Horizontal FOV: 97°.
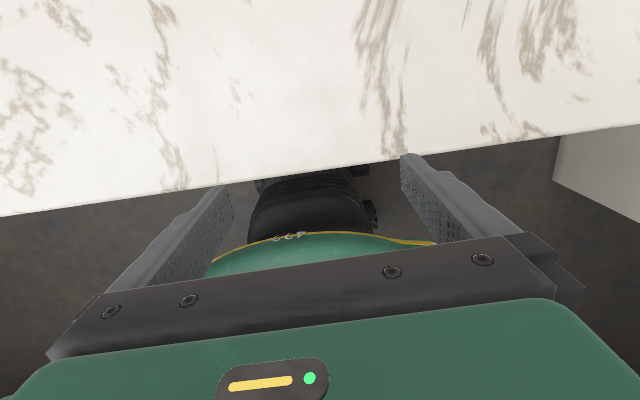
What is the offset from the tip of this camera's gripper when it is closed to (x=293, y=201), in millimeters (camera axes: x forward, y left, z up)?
(466, 56, -12)

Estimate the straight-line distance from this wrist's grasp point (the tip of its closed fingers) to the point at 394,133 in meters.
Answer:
0.229

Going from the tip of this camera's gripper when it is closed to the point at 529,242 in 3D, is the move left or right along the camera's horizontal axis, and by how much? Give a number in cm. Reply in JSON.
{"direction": "right", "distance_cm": 6.4}

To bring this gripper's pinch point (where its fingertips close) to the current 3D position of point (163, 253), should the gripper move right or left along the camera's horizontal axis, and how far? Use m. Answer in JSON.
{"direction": "left", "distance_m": 0.060}

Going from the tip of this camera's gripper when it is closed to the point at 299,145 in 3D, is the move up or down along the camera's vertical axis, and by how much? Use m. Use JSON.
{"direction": "up", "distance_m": 0.064}

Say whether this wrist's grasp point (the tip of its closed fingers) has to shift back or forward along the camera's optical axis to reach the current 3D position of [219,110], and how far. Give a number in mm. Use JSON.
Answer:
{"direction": "forward", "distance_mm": 177}

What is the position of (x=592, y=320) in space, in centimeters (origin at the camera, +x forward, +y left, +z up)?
(169.7, -161.4, -71.4)

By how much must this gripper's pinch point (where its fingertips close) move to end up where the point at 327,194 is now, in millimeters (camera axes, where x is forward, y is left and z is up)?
(461, -21, 4)

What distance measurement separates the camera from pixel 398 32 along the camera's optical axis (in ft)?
1.070

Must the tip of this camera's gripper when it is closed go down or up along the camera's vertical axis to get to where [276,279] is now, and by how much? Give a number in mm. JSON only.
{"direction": "down", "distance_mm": 28}

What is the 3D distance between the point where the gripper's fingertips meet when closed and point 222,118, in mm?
238

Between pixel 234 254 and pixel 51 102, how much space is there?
30.6cm

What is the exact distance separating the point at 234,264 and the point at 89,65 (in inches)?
12.37

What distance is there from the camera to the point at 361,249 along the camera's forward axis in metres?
0.434

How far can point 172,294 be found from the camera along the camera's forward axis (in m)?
0.075

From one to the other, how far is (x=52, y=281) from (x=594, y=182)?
2606 mm

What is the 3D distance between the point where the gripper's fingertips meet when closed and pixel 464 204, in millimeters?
97

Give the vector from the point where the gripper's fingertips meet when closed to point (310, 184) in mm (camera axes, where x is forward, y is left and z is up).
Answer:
(518, 20, 30)

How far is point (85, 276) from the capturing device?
154.9 cm

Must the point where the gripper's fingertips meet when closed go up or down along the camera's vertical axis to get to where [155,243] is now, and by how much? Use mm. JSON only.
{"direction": "down", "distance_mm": 27}
